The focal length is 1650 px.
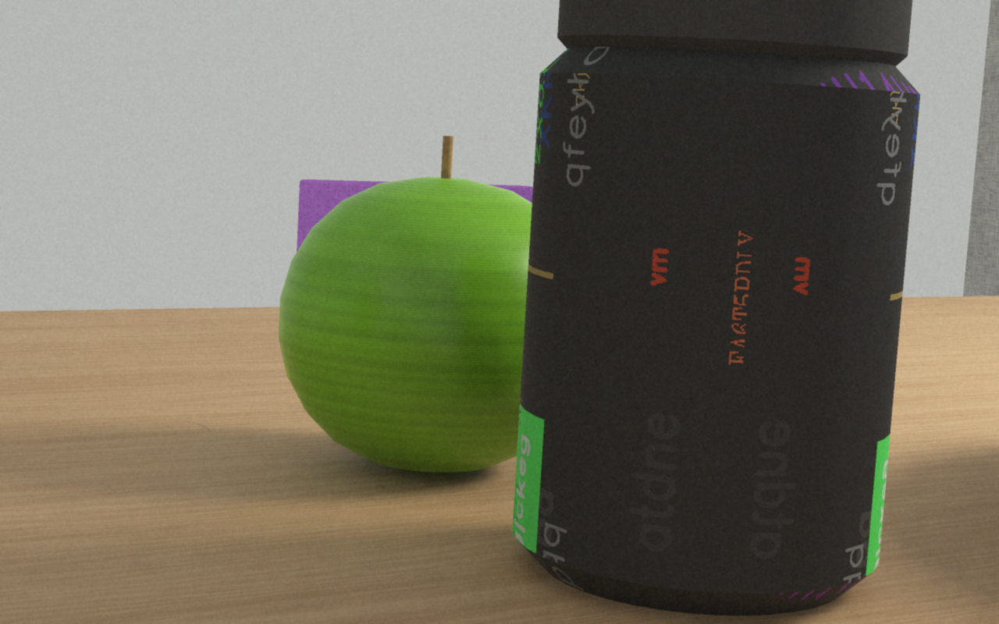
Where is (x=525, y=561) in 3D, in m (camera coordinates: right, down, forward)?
(0.005, 0.049, 0.326)

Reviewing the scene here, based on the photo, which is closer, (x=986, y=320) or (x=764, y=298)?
(x=764, y=298)

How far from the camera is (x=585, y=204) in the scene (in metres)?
0.294

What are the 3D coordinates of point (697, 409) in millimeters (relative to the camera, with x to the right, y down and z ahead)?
(34, 17, 287)

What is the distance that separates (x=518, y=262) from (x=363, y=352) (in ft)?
0.132

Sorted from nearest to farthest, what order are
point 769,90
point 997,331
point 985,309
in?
point 769,90
point 997,331
point 985,309

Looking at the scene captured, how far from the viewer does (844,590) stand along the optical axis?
306 mm

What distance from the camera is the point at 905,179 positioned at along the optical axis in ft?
0.984

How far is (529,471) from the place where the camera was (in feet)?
1.022

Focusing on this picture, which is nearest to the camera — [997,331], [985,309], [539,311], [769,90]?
[769,90]

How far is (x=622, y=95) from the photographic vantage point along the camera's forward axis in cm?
28.7

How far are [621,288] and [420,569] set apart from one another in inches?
2.74

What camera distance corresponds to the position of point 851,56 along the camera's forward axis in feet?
0.948

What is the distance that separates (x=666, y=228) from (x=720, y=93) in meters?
0.025

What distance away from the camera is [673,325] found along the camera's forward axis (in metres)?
0.286

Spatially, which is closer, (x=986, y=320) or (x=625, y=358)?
(x=625, y=358)

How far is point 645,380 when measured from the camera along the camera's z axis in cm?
28.9

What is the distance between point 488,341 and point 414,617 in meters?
0.092

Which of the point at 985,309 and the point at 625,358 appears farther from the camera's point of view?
the point at 985,309

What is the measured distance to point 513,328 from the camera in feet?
1.204

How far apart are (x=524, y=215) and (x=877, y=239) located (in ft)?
0.354

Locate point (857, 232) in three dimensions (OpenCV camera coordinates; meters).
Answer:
(0.063, -0.014, 0.289)
